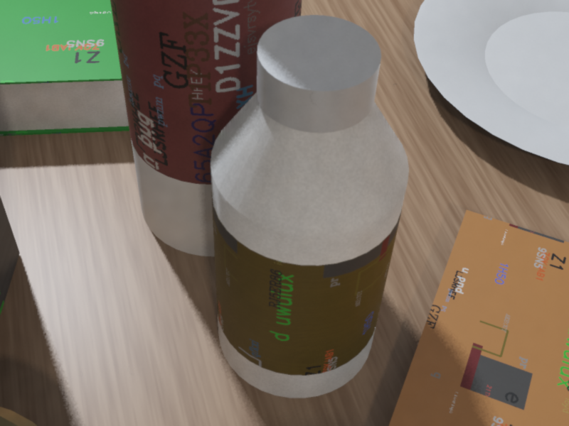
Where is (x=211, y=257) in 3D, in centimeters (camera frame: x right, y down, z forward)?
(-2.8, 1.7, 30.2)

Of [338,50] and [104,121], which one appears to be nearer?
[338,50]

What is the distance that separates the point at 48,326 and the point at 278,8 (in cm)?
13.7

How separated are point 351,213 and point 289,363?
0.07 metres

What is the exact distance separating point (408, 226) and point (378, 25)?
0.444ft

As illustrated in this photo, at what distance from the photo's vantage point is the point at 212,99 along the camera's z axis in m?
0.24

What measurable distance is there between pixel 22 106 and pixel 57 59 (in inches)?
0.97

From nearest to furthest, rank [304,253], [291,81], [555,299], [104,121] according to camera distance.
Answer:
[291,81] < [304,253] < [555,299] < [104,121]

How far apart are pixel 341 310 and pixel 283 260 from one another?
30mm

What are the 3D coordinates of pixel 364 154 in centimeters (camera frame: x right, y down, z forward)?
(2.0, -1.5, 19.9)

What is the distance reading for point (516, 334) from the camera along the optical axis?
10.51 inches

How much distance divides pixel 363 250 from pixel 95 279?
0.404 feet

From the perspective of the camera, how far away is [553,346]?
0.867 ft

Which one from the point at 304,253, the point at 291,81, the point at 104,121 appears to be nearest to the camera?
the point at 291,81

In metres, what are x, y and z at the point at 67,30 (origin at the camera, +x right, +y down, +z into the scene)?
(-0.094, -0.080, 0.346)

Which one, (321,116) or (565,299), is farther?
(565,299)

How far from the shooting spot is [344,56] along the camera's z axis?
19.0cm

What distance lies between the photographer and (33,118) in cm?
33.9

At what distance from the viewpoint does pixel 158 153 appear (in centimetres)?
26.8

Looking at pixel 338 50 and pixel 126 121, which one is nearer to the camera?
pixel 338 50

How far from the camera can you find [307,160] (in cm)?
19.5

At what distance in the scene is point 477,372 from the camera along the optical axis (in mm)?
257

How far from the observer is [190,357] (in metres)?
0.27
